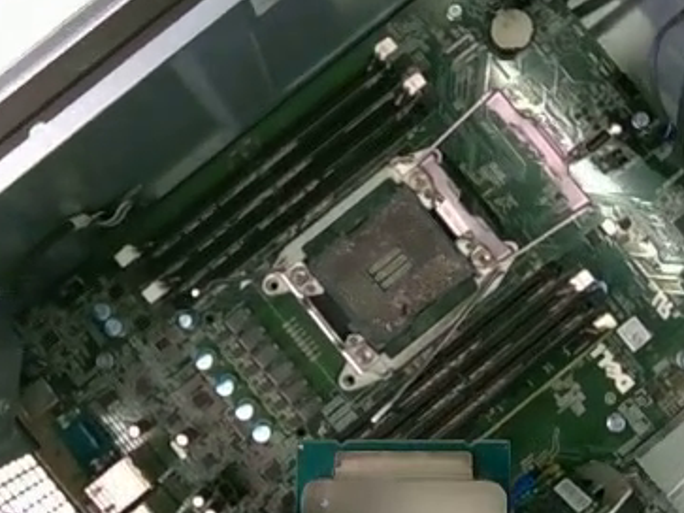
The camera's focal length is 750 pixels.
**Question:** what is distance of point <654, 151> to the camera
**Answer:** 34.5cm

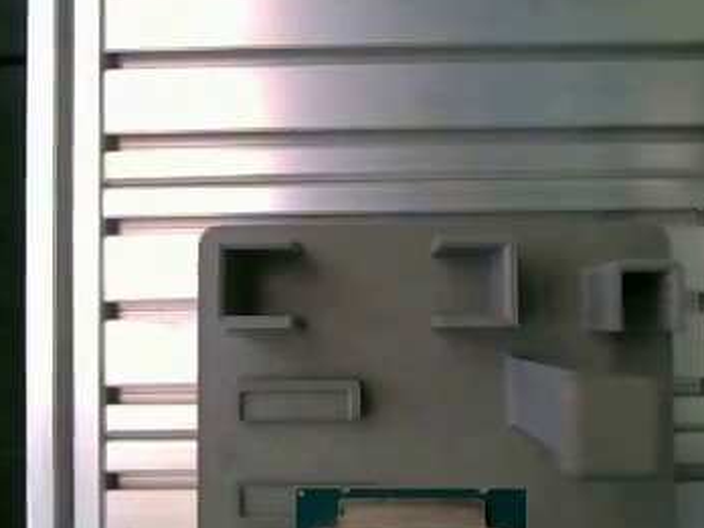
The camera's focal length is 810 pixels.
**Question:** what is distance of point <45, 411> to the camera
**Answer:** 37.5cm

